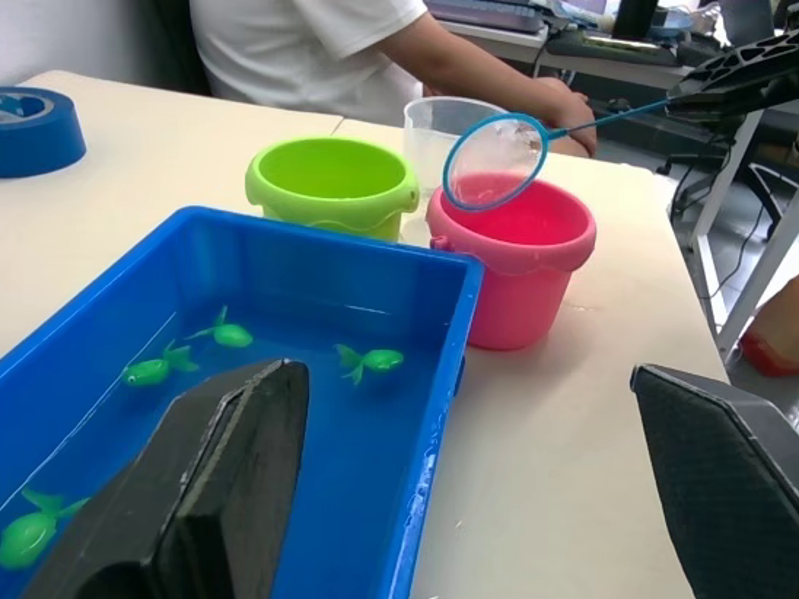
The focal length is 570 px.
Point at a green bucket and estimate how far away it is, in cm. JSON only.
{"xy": [346, 185], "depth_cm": 42.8}
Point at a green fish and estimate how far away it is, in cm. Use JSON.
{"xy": [25, 538], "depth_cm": 22.0}
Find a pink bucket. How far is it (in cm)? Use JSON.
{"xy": [524, 305], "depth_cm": 35.3}
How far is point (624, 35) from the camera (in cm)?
117.8
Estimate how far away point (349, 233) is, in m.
0.333
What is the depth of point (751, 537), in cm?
6.5
